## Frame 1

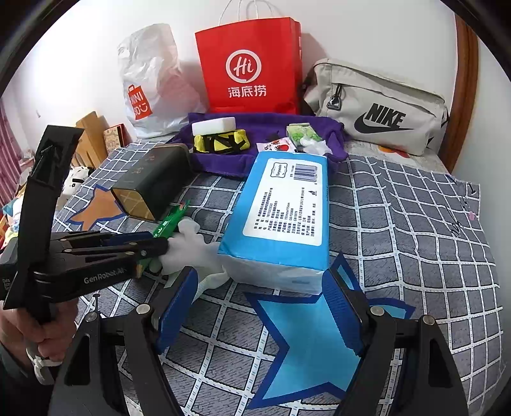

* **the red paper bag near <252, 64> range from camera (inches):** 13.2
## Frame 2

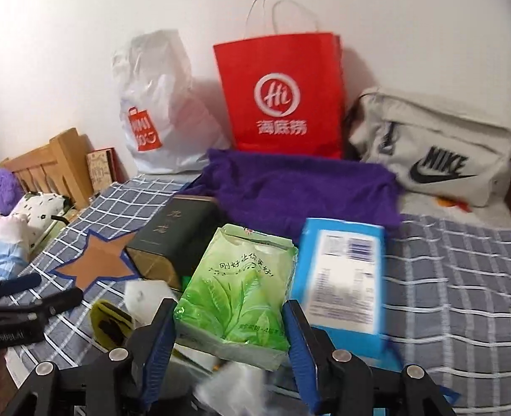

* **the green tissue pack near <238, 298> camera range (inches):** 4.3
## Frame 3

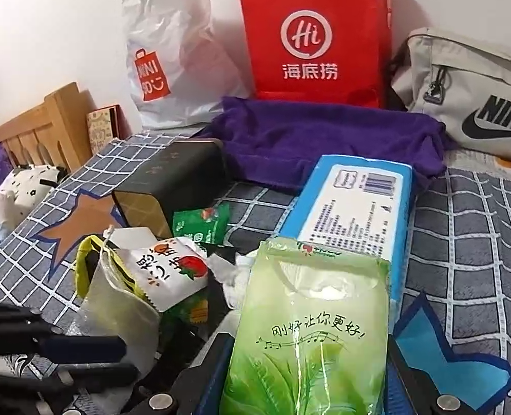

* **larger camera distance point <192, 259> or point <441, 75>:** point <441, 75>
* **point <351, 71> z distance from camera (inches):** 17.8
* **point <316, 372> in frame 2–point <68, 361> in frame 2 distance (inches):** 12.1
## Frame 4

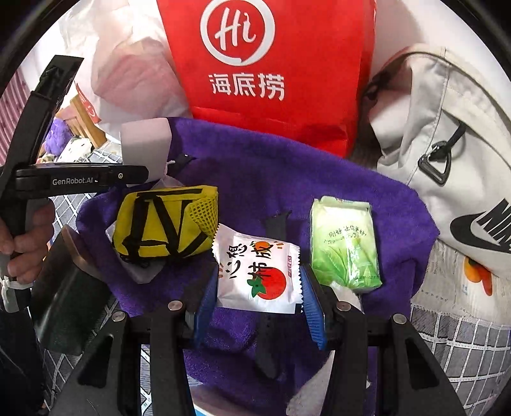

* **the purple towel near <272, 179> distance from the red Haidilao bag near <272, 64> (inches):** 4.6
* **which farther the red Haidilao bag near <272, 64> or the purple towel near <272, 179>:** purple towel
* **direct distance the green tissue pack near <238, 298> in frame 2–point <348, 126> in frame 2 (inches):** 18.6
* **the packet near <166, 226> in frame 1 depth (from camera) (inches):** 8.1
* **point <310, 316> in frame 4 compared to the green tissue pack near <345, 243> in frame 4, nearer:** point <310, 316> in frame 4
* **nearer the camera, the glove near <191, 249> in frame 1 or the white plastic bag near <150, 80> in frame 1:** glove
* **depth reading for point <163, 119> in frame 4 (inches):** 6.3
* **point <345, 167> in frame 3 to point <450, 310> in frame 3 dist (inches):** 6.0
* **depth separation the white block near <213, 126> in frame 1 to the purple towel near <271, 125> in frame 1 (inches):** 2.6
